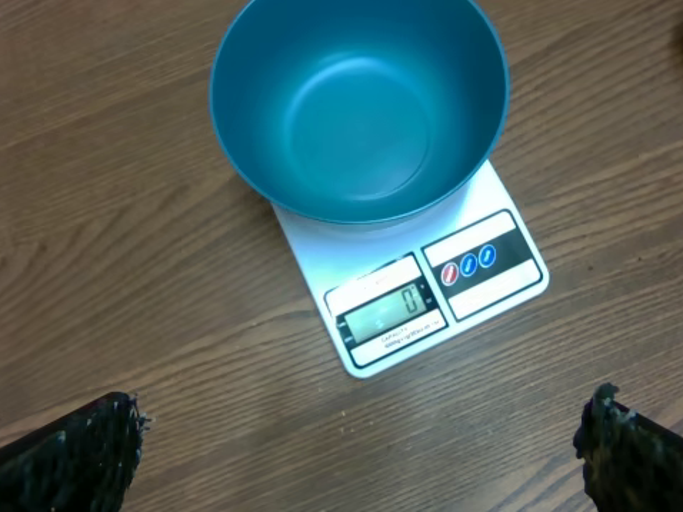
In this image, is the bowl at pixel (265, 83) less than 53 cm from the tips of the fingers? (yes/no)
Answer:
Yes.
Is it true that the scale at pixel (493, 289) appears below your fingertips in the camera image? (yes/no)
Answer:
No.
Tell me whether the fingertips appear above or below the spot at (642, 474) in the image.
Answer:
The fingertips appear above the spot at (642, 474) in the image.
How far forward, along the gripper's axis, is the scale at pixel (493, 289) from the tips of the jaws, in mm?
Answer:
201 mm more.
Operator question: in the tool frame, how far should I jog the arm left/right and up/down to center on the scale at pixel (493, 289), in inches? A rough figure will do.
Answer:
Move the gripper 3 in to the right and 3 in down.
